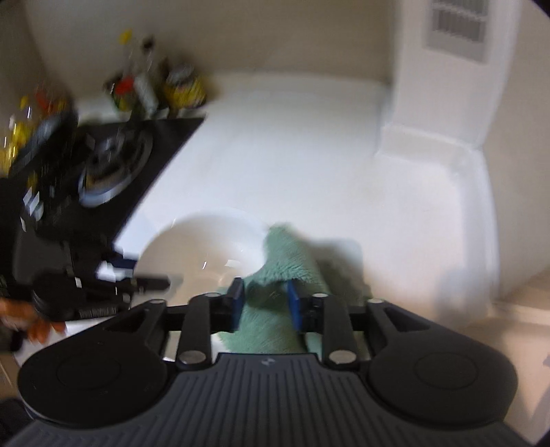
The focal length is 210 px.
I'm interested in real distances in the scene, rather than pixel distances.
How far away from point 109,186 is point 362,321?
510 millimetres

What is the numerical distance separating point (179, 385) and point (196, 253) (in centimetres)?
23.5

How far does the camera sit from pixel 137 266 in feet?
0.762

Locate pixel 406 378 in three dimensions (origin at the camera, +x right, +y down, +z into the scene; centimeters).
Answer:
(3.7, 4.2, 4.0)

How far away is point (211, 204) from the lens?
34.2cm

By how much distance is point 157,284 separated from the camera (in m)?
0.235

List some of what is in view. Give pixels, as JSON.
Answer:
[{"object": "bowl", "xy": [199, 241]}, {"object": "cloth", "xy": [292, 254]}]

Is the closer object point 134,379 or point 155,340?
point 134,379

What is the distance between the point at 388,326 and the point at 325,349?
1.09 inches

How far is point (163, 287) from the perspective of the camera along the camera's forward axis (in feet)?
0.788

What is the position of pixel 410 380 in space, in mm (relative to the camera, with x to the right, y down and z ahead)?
(38, 43, 39)

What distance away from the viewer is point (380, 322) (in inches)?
2.78

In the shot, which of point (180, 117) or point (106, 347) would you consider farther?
point (180, 117)

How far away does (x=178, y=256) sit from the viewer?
0.261 meters

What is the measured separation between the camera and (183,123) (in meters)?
0.457

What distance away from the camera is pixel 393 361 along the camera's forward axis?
1.88 inches

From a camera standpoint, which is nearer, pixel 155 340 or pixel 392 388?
pixel 392 388

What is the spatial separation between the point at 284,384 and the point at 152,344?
4.8 centimetres
